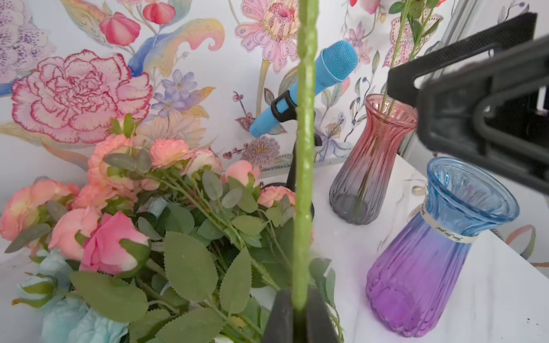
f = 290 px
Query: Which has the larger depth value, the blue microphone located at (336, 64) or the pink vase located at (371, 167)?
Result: the pink vase
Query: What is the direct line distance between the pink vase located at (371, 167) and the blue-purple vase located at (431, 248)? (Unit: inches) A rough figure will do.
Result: 7 in
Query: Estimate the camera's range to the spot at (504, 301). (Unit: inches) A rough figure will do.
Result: 19 in
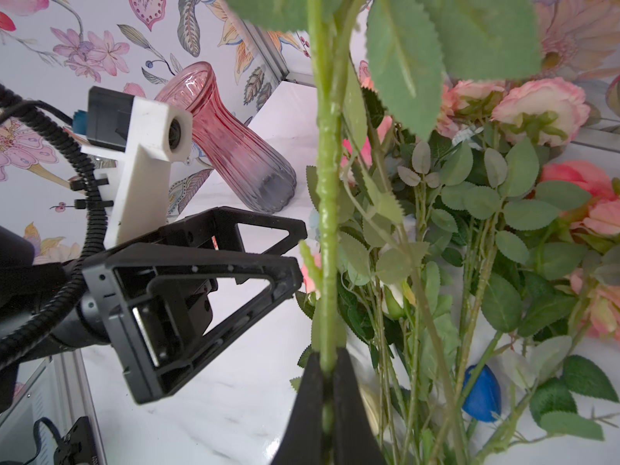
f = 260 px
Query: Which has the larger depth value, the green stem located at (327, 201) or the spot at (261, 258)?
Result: the spot at (261, 258)
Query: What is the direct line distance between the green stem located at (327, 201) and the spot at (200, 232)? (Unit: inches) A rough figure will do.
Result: 6 in
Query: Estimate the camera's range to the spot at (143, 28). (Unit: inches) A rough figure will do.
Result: 19 in
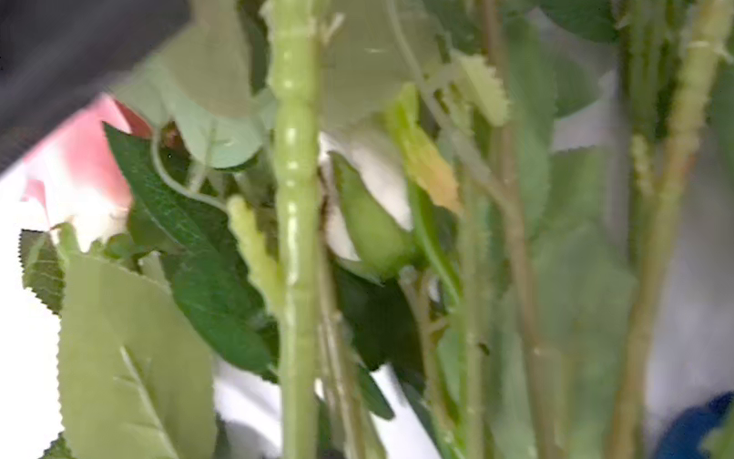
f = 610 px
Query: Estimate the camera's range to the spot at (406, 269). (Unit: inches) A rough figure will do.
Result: 7 in
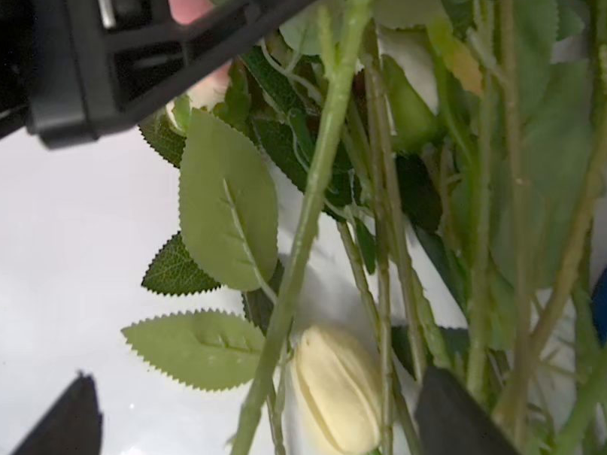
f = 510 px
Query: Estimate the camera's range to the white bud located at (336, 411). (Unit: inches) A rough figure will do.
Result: 8 in
